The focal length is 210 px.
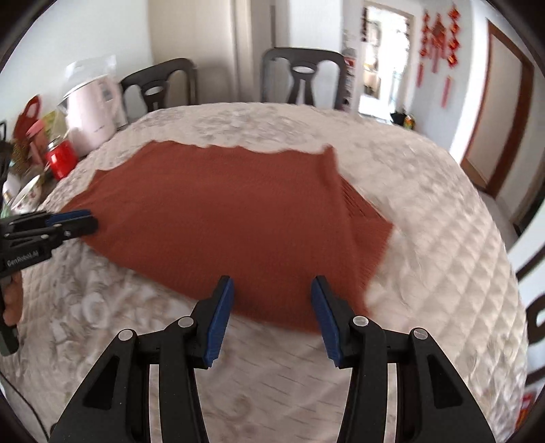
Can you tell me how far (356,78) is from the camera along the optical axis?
2.168 metres

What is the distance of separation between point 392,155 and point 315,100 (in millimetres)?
778

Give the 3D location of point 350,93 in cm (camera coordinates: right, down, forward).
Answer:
(112.4, -190.7, 236.8)

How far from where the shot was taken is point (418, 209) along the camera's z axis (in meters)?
0.188

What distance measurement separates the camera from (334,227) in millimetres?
152

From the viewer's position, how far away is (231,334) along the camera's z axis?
0.116 m

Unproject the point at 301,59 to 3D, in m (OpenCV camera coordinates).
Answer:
(0.132, -0.724, 0.677)

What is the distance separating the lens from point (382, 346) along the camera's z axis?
0.058 m

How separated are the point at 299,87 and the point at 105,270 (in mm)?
960

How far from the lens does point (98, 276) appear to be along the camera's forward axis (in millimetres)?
136

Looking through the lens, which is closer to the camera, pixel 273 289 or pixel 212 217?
pixel 273 289

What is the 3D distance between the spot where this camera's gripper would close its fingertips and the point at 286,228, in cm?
4.5

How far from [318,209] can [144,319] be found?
155 millimetres

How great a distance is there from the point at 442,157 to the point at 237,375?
0.457 meters

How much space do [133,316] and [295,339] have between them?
0.367ft

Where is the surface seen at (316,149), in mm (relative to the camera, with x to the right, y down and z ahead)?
(64, -110, 270)

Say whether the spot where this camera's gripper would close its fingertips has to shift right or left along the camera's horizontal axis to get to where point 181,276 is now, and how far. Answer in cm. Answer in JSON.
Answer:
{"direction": "left", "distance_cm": 6.3}

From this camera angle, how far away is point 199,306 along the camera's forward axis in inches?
3.39

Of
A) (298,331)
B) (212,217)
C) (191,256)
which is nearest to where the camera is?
(298,331)

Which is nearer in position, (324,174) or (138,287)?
(138,287)

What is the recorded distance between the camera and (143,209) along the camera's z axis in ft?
0.553

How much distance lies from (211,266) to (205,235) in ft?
0.085

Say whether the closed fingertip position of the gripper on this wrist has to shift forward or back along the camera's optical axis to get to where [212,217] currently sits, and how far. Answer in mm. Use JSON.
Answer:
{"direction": "forward", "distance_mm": 32}

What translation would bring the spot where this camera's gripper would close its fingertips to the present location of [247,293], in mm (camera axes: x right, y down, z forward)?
(-16, 4, -2)

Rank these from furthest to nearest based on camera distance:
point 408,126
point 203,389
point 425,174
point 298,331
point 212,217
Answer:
1. point 408,126
2. point 425,174
3. point 212,217
4. point 298,331
5. point 203,389

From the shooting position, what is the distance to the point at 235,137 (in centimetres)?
30.1

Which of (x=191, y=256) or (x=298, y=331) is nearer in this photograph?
(x=298, y=331)
